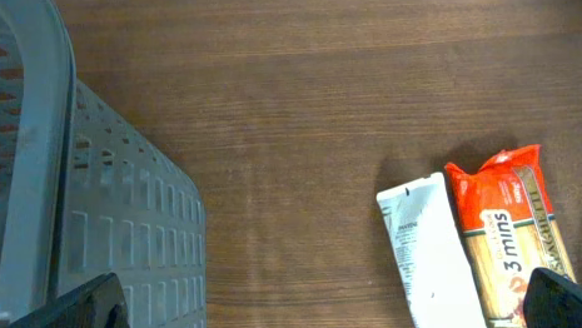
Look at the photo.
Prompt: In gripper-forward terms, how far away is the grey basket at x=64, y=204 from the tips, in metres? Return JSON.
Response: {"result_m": 0.053}

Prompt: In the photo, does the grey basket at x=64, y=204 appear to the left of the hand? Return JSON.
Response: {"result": true}

